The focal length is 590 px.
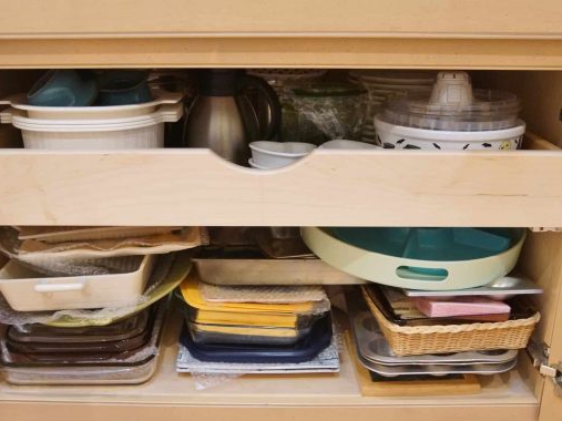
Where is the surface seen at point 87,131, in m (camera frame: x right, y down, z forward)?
(-0.23, -0.09, 0.70)

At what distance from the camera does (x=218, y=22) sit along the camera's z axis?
63 centimetres

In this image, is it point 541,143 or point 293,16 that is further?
point 541,143

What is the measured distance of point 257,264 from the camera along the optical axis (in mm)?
826

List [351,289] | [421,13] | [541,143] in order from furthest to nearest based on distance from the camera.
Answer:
[351,289], [541,143], [421,13]

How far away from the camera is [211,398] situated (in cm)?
80

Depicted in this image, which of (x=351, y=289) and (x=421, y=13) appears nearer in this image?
(x=421, y=13)

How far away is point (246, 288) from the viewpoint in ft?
2.76

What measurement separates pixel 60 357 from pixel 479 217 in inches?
22.7

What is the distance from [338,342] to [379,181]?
33 centimetres

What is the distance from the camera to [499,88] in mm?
943

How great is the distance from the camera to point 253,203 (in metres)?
0.69

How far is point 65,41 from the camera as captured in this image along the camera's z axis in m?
0.65

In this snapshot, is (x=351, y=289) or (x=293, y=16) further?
(x=351, y=289)

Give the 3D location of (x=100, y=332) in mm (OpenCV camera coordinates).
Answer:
(-246, 167, 807)

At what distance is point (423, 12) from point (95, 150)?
0.40m

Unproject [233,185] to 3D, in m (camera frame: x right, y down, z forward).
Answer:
(-0.05, -0.03, 0.68)

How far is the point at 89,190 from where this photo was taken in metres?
0.69

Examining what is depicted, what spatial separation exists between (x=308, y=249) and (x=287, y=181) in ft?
0.68

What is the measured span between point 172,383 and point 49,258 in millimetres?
240

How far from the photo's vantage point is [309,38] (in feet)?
2.13

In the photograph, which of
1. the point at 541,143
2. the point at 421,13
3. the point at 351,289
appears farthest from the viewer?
the point at 351,289

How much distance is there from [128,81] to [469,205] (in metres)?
0.46
